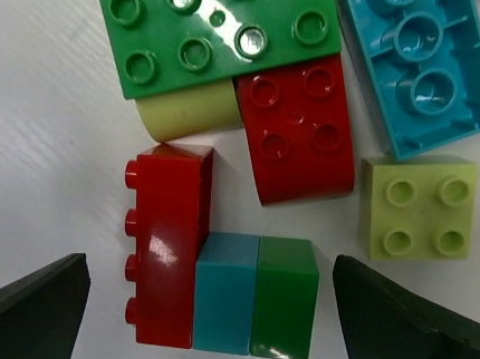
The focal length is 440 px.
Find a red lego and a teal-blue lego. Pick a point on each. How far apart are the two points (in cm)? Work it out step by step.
Red lego: pixel (295, 107), depth ≈ 13.1 cm
Teal-blue lego: pixel (228, 262), depth ≈ 13.7 cm
Offset in the image plane ≈ 5.1 cm
Depth offset = 13.7 - 13.1 = 0.6 cm
Distance = √(offset in the image plane² + depth offset²) = √(5.1² + 0.6²) = 5.1 cm
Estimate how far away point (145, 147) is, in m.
0.158
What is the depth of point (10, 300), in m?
0.101
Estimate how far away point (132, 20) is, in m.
0.118
